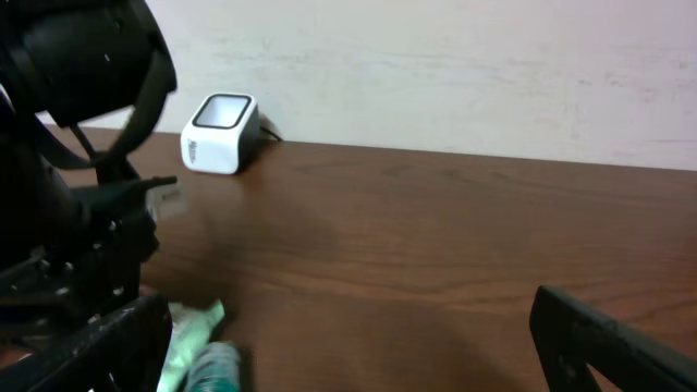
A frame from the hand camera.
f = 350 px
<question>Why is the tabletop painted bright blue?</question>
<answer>The tabletop isn't blue; it is dark brown with a wood-grain look.</answer>
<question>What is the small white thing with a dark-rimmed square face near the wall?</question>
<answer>It looks like a small boxy electronic device, possibly a desktop barcode scanner, with a cable behind it.</answer>
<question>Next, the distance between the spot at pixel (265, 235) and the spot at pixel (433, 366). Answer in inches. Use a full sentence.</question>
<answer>Measured in 3D, the distance from the spot at pixel (265, 235) to the spot at pixel (433, 366) is 8.5 in.</answer>
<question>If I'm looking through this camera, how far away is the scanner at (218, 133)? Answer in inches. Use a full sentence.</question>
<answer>The camera sees the scanner at (218, 133) at a depth of 19.0 in.</answer>
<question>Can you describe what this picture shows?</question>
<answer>A brown wood-grain table against a pale wall holds a small white boxy device and some greenish, shiny items at the lower left, with black gripper parts in the foreground.</answer>
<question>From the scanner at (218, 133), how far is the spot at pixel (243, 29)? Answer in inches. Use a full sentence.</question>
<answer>The real-world distance between the scanner at (218, 133) and the spot at pixel (243, 29) is approximately 7.0 in.</answer>
